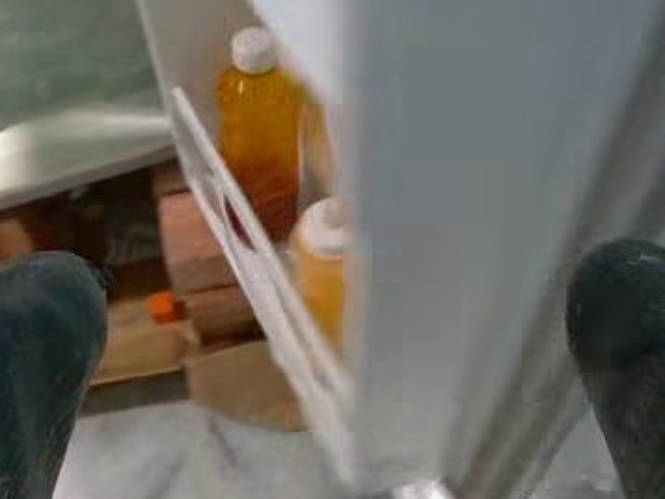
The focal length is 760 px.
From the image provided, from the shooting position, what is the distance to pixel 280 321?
48.8 cm

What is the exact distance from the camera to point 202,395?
825mm

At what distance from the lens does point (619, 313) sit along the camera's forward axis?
9.0 centimetres

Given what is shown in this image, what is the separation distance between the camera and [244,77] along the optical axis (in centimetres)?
51.3

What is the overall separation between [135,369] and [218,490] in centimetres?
16.7

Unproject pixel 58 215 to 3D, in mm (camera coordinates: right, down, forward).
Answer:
(-323, -40, 874)

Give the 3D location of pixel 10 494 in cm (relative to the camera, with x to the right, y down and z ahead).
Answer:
(-3.1, 2.3, 7.0)

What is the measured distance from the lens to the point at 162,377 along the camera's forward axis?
0.878 metres

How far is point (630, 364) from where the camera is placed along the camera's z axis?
85 mm

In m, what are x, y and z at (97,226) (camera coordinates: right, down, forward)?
(-0.304, -0.030, 0.962)

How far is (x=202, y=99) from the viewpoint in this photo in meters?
0.558

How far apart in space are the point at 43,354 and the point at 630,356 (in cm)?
6.4

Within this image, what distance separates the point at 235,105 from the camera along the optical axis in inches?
20.70

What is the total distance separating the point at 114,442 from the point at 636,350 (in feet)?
2.728

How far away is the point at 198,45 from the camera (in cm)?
52.2
